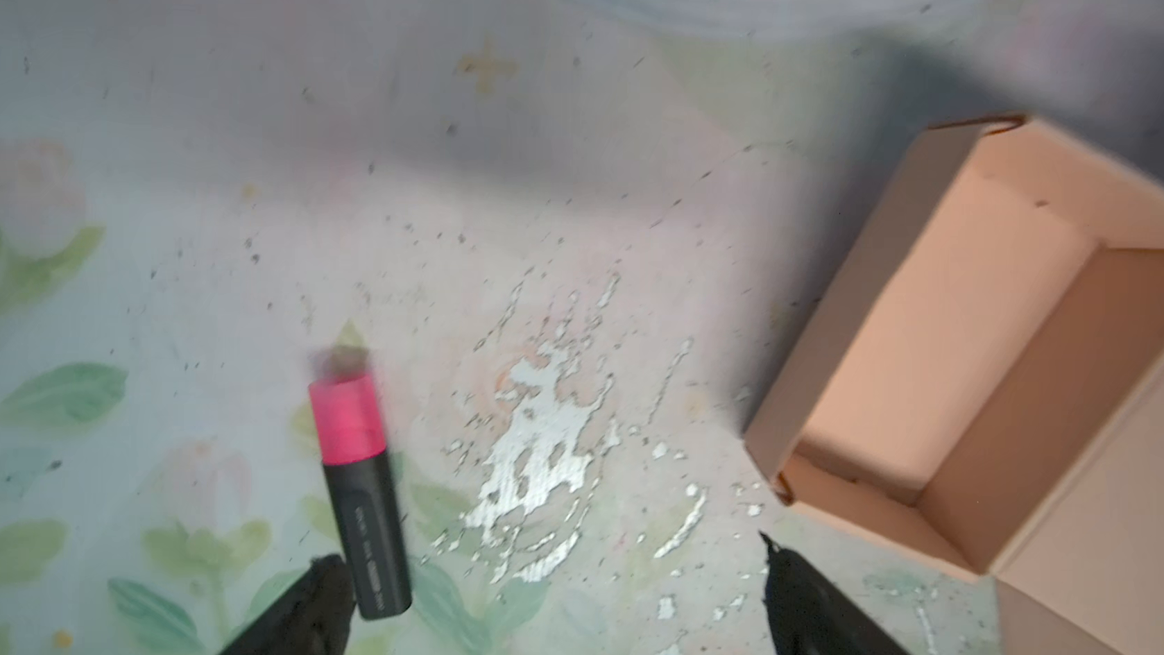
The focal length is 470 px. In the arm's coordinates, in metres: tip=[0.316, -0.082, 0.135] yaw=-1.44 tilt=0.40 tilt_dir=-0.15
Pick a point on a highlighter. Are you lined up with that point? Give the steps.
Highlighter: at (356, 482)
Going straight down, the gripper lands at: (527, 384)
Gap right in the picture ≈ -0.073 m
Gap up in the picture ≈ -0.034 m
Picture right, in the arm's axes = (cos(yaw), sin(yaw)) = (cos(-1.44), sin(-1.44)) = (0.130, -0.991)
Picture up, in the arm's axes = (-sin(yaw), cos(yaw)) = (0.991, 0.130)
Move = gap right × picture right + gap up × picture up = -0.073 × (0.130, -0.991) + (-0.034) × (0.991, 0.130) = (-0.043, 0.068) m
Goal = tip + move = (0.316, -0.082) + (-0.043, 0.068) = (0.273, -0.014) m
Length of the move = √((-0.043)² + 0.068²) = 0.080 m
Lined up (within 0.02 m)? 0.080 ≥ 0.02, so no
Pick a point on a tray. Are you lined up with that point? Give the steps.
Tray: at (974, 345)
Going straight down, the gripper lands at: (527, 384)
Gap right in the picture ≈ 0.215 m
Gap up in the picture ≈ 0.016 m
Picture right, in the arm's axes = (cos(yaw), sin(yaw)) = (cos(-1.44), sin(-1.44)) = (0.130, -0.991)
Picture up, in the arm's axes = (-sin(yaw), cos(yaw)) = (0.991, 0.130)
Move = gap right × picture right + gap up × picture up = 0.215 × (0.130, -0.991) + 0.016 × (0.991, 0.130) = (0.044, -0.211) m
Goal = tip + move = (0.316, -0.082) + (0.044, -0.211) = (0.360, -0.293) m
Length of the move = √(0.044² + (-0.211)²) = 0.216 m
Lined up (within 0.02 m)? 0.216 ≥ 0.02, so no
